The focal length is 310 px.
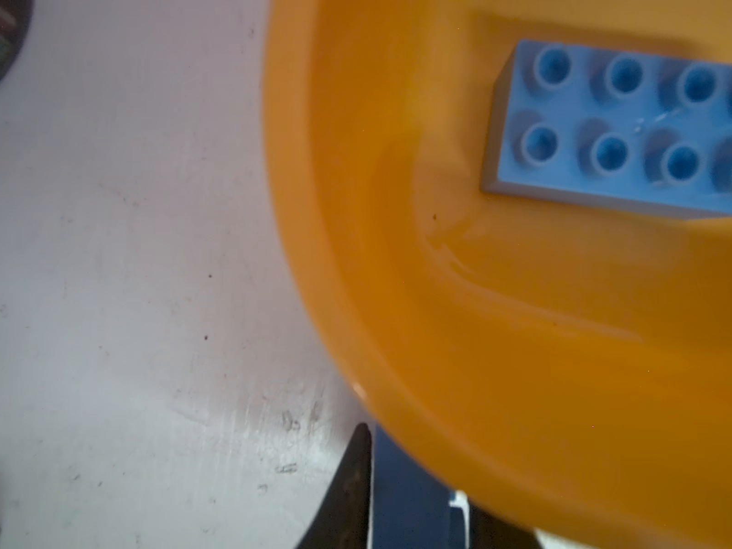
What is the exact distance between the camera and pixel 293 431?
112mm

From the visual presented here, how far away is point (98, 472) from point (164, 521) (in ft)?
0.097

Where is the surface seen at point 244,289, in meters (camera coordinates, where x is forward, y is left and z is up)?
(0.109, 0.041, -0.005)

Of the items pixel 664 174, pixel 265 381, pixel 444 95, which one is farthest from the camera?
pixel 265 381

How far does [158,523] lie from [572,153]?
0.177 m

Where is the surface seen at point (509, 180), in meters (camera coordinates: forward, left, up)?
(0.074, -0.036, 0.022)

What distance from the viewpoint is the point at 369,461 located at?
0.075 m

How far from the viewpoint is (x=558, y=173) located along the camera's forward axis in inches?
2.81

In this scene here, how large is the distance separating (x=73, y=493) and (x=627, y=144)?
8.17 inches

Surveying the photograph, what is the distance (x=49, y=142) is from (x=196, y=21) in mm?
64

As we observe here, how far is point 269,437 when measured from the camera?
11.3 cm

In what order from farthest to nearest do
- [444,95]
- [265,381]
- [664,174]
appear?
1. [265,381]
2. [444,95]
3. [664,174]

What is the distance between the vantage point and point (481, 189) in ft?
0.300

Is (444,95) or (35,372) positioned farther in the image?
(35,372)

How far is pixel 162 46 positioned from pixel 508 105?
4.34 inches

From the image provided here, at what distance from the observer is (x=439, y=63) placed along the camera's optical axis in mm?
89

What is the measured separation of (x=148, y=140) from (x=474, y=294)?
0.385ft

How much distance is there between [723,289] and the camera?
0.085 m

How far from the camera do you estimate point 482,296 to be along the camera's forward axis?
9.4cm

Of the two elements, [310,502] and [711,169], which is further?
[310,502]

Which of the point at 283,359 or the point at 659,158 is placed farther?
the point at 283,359

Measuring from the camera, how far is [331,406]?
0.359 ft

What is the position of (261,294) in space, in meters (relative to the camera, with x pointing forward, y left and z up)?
(0.109, 0.035, -0.006)
